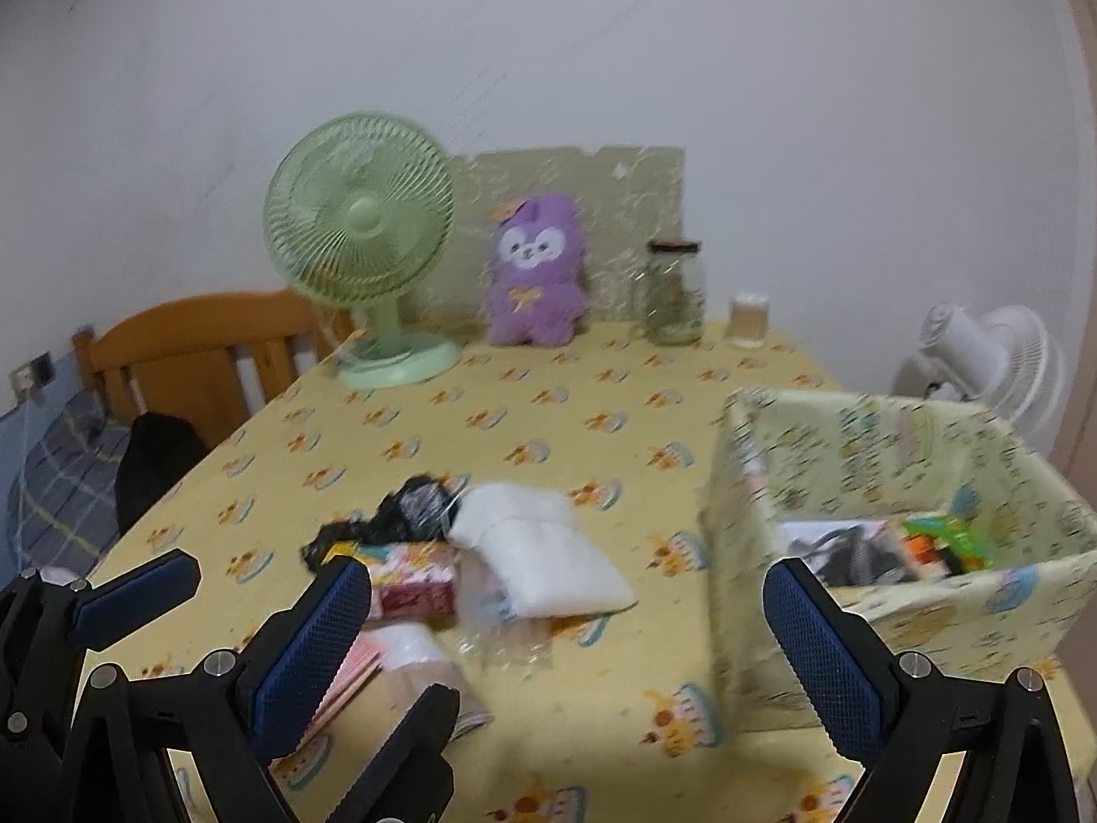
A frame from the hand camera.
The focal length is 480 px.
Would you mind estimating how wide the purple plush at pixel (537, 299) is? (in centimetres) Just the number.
11.8

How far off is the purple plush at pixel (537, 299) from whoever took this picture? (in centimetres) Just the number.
61.5

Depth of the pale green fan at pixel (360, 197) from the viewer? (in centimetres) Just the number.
40.9

